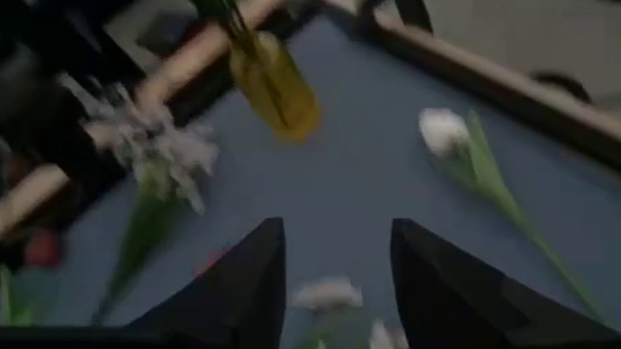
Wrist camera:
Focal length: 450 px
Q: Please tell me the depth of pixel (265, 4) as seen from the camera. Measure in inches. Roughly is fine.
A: 26 in
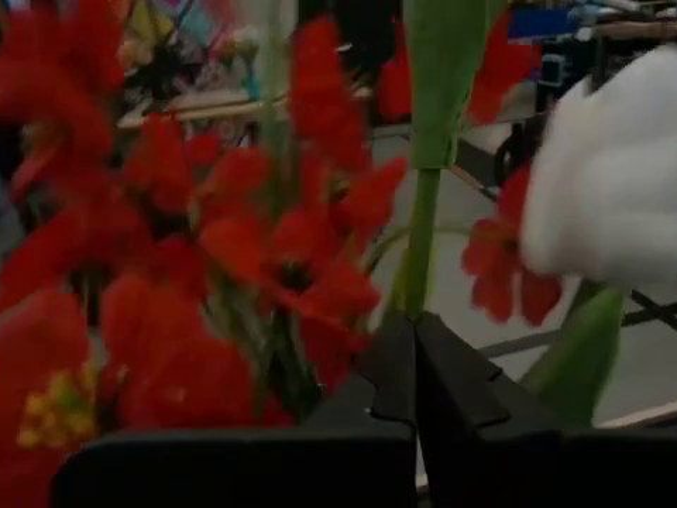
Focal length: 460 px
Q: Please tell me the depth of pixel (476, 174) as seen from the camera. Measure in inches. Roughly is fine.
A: 137 in
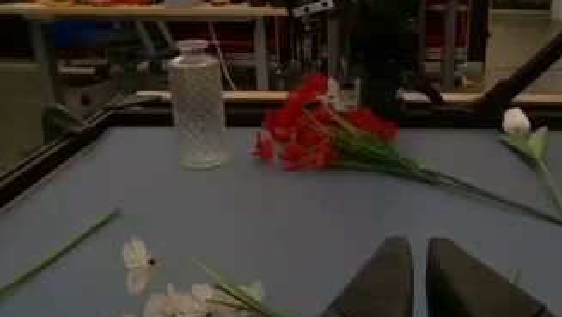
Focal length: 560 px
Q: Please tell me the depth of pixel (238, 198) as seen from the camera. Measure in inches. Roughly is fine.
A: 22 in
